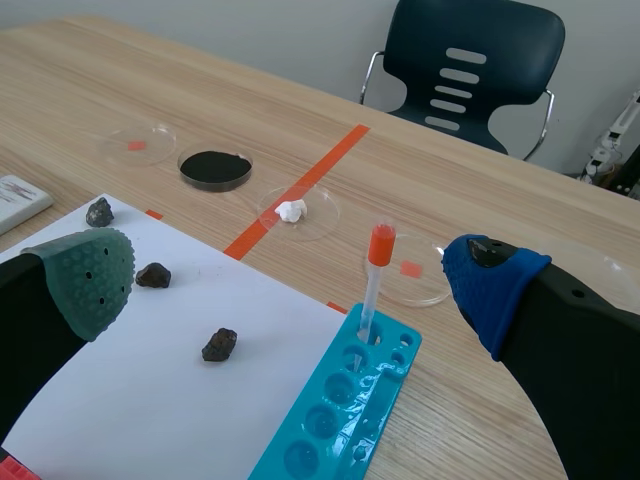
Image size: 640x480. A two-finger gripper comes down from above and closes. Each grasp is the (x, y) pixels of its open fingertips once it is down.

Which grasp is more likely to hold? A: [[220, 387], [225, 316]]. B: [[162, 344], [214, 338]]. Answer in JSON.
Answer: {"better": "A", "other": "finger_hits_object"}

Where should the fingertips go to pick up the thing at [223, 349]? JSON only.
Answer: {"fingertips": [[199, 385], [241, 319]]}

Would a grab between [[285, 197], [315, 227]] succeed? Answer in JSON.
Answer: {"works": true}

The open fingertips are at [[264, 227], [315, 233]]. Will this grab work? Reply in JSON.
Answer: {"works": false, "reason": "misses"}

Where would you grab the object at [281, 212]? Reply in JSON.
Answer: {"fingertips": [[267, 212], [316, 216]]}

